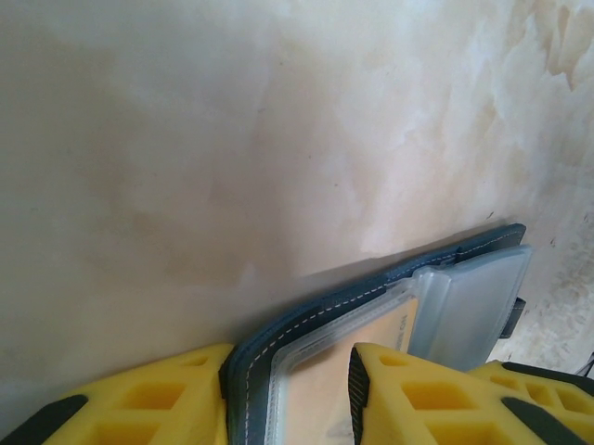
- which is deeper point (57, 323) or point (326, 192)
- Point (326, 192) is further away.
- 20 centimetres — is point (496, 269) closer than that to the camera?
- Yep
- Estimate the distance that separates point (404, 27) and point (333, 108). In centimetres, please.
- Roughly 2.7 centimetres in a straight line.
